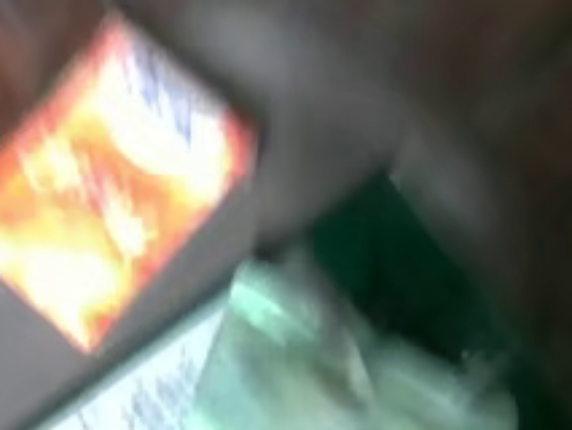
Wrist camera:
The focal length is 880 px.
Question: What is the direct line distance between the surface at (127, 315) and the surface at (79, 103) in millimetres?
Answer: Best guess: 63 millimeters.

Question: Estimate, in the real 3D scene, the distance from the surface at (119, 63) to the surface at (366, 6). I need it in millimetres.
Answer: That's roughly 72 millimeters.

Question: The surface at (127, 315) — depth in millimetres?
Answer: 253 millimeters, roughly.

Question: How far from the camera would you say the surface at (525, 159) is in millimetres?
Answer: Roughly 258 millimeters.

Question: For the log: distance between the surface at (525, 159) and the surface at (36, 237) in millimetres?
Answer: It's about 141 millimeters.

